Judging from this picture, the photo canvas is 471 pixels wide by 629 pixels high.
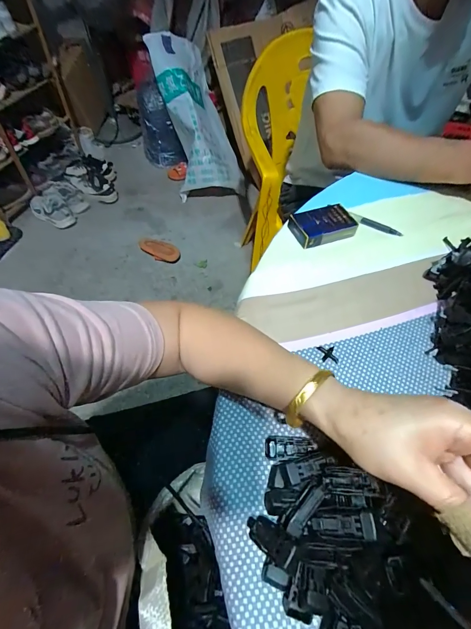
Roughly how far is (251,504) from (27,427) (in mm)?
194

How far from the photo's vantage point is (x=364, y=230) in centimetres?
49.0

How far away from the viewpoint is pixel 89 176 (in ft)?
6.402

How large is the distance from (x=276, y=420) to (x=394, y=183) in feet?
1.602

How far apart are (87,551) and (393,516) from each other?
9.57 inches

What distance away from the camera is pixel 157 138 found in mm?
2024

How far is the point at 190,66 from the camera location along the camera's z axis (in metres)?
1.819

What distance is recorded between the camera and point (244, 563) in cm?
25.8

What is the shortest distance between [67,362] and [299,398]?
0.173 metres

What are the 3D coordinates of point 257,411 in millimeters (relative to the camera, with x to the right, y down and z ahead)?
(23, 101, 328)

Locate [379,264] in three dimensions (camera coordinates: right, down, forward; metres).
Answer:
(0.206, -0.072, 0.450)

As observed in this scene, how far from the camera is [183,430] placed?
596mm

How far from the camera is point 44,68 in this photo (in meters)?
1.577

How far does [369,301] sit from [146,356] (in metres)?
0.290

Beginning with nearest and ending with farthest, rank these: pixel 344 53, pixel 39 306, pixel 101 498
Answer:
pixel 39 306
pixel 101 498
pixel 344 53

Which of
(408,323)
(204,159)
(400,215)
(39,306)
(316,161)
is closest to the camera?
(39,306)

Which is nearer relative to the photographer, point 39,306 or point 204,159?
point 39,306

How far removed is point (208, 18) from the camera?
1946mm

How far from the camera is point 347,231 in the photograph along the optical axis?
46.9cm

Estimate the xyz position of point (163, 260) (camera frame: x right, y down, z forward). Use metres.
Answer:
(-0.357, -0.268, 1.552)

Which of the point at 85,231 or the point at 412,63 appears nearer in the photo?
the point at 412,63

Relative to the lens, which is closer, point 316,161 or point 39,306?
point 39,306

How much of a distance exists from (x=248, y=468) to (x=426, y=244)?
0.414 meters
